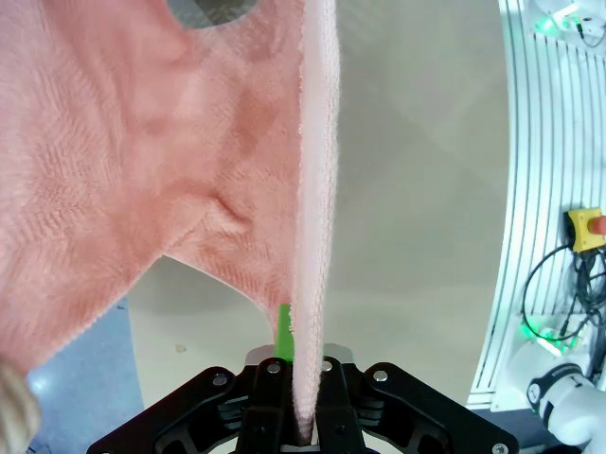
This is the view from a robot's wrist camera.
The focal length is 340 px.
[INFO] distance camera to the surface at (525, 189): 56.7 centimetres.
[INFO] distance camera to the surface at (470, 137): 43.6 centimetres.
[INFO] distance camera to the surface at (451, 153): 44.4 centimetres.
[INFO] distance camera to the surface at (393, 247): 47.3 centimetres.
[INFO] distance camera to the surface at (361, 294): 48.9 centimetres.
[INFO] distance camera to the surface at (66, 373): 171.5 centimetres.
